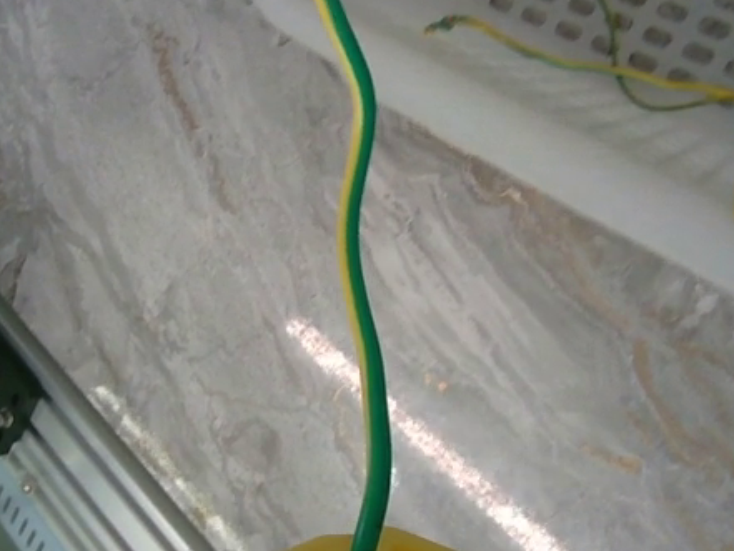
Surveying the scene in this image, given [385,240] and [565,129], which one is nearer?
[565,129]

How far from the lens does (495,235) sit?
0.285 metres

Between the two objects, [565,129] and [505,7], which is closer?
[565,129]

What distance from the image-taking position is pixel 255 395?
1.142 ft

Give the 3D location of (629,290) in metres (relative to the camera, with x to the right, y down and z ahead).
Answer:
(0.104, 0.006, 0.259)

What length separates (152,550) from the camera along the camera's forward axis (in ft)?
1.275

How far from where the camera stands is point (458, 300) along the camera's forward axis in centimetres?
29.3

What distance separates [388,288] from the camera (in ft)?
1.015

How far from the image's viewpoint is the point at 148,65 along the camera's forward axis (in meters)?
0.379

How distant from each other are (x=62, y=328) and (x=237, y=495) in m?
0.169

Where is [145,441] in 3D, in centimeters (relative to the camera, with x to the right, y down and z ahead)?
(-13.6, 10.2, 38.8)

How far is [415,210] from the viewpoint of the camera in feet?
0.991

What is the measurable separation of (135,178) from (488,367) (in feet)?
0.776

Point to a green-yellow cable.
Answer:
(355, 215)

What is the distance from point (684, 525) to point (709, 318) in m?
0.082

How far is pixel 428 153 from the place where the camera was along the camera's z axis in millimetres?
299

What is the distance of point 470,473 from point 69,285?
0.285m

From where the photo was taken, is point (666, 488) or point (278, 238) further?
point (278, 238)
